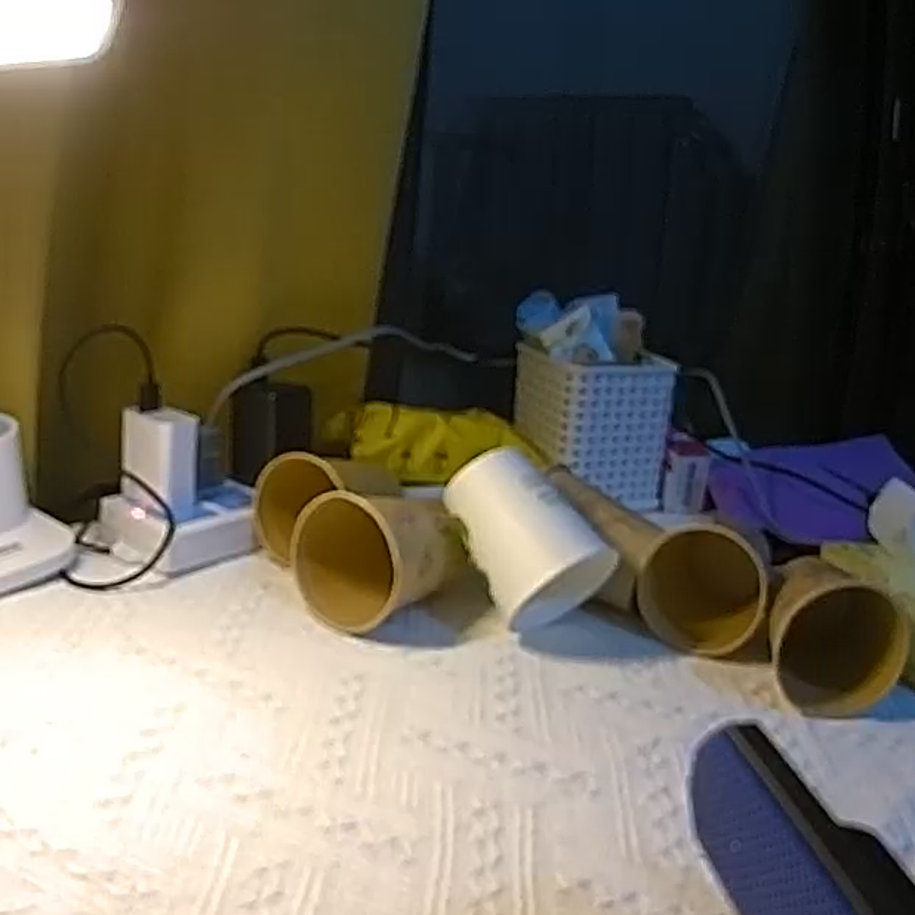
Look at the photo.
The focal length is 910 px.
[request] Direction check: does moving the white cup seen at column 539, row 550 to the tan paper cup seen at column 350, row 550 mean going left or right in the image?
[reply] left
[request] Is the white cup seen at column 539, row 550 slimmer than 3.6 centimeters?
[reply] No
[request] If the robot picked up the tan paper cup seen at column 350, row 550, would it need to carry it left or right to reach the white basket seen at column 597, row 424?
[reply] right
